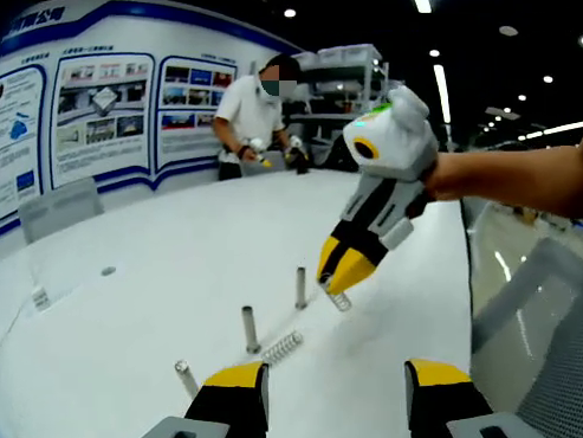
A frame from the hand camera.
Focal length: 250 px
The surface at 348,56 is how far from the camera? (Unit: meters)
2.048 m
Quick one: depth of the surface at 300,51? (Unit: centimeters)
328.6 cm
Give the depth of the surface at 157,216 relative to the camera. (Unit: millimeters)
753 mm
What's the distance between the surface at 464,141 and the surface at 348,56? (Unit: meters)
3.830 m
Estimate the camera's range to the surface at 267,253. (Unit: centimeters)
49.1 cm
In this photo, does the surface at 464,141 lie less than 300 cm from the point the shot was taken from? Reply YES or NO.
NO
